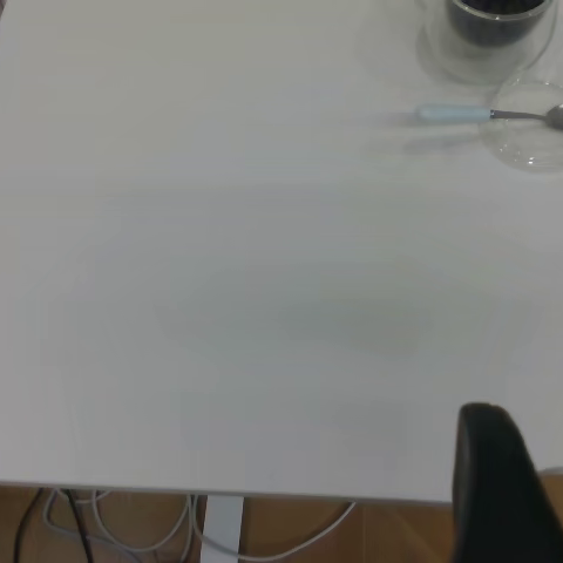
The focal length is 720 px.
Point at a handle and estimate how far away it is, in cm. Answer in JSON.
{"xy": [431, 112], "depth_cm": 57.3}
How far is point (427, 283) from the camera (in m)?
0.513
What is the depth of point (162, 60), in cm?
60.2
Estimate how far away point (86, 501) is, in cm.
121.8
